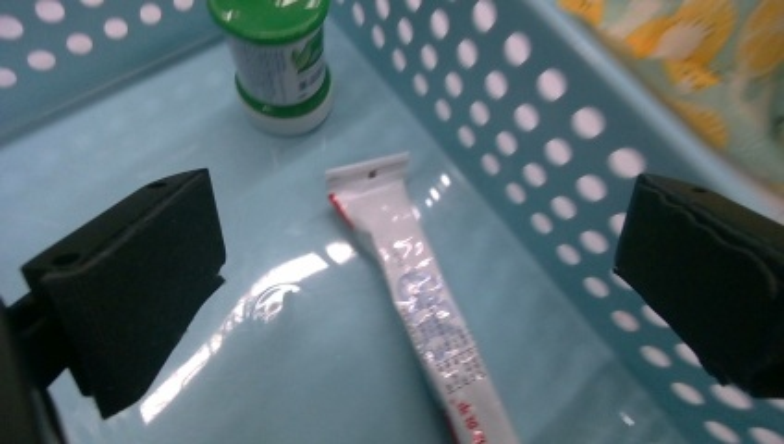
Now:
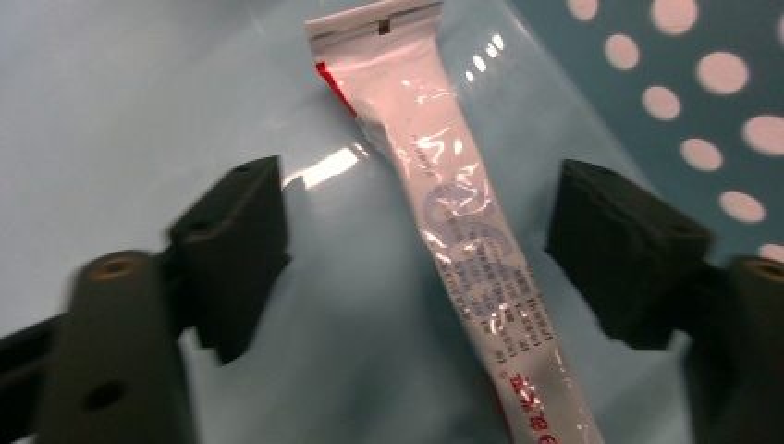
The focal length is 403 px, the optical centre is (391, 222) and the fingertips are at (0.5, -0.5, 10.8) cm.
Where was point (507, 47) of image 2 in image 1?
[451, 185]
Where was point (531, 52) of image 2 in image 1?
[467, 190]
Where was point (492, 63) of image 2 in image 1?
[441, 196]
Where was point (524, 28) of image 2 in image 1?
[460, 175]
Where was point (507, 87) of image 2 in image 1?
[451, 212]
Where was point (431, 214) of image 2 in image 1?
[401, 291]
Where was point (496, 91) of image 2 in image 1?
[444, 214]
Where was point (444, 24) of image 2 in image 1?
[409, 171]
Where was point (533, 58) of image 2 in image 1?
[468, 194]
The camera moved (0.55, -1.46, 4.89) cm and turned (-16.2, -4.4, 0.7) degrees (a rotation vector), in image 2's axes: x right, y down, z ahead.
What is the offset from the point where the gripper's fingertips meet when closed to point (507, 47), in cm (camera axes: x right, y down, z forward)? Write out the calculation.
In image 1: (451, 185)
Lens distortion: small
With the camera's turn undone = (451, 185) rotated by (16.2, 4.4, -0.7) degrees = (487, 61)
Shift in x = 487 - 507 = -20 px
Pixels from centre = 487 - 391 = 96 px
Depth = (focal length * move right - pixels from centre * move ahead) / shift = (403 * 0.55 - 96 * 4.89) / (-20) = (221.65 - 469.44) / (-20) = -247.79 / (-20) = 12.4 cm
Right of the camera = (x - centre x) * depth / focal length = (507 - 391) * 12.4 / 403 = 3.6 cm
Down from the camera = (y - centre y) * depth / focal length = (47 - 222) * 12.4 / 403 = -5.4 cm
Offset = (right, down, depth) - fingertips = (3.6, -5.4, 12.4) - (0.5, -0.5, 10.8) = (3.1, -4.9, 1.6) cm
Would closing now pinch that exact spot? no
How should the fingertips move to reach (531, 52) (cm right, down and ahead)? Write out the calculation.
In image 1: (467, 190)
Lens distortion: small, but the shift is too small to rely on once the turn is undone
Depth: about 11.3 cm
Right of the camera = (x - centre x) * depth / focal length = (531 - 391) * 11.3 / 403 = 3.9 cm
Down from the camera = (y - centre y) * depth / focal length = (52 - 222) * 11.3 / 403 = -4.8 cm
Offset = (right, down, depth) - fingertips = (3.9, -4.8, 11.3) - (0.5, -0.5, 10.8) = (3.4, -4.3, 0.5) cm
Would closing now pinch that exact spot? no
